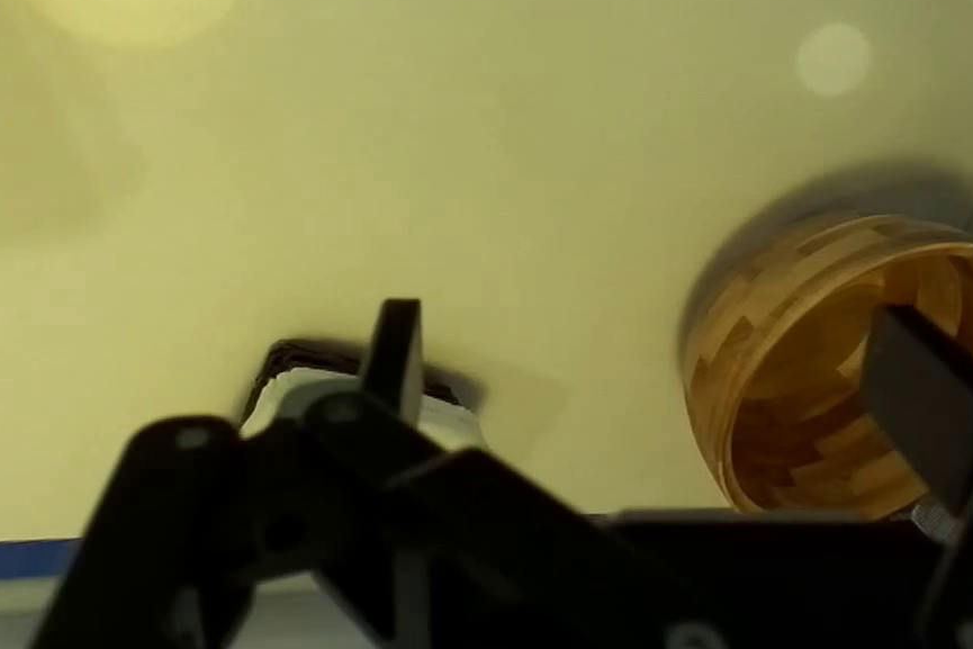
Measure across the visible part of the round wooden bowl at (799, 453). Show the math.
Real size ~ 27.8 cm
Opposite edges: (725, 493), (964, 234)
Apparent size = sqrt((964 - 725)**2 + (493 - 234)**2) = 352 px
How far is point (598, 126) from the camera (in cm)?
62.1
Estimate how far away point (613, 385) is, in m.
0.769
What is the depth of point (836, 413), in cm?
77.7
